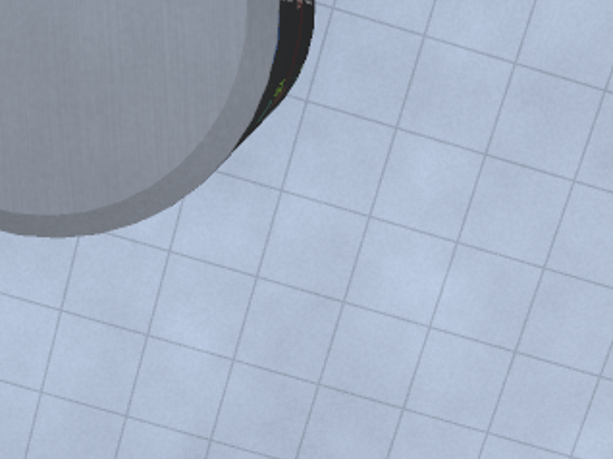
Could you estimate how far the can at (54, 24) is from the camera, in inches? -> approximately 6.5 in
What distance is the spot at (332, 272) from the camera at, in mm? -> approximately 293 mm
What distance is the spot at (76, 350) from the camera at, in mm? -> approximately 300 mm
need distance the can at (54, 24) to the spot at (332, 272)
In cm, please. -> approximately 14.1 cm
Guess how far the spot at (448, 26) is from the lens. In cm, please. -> approximately 28.1 cm
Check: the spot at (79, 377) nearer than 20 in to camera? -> yes
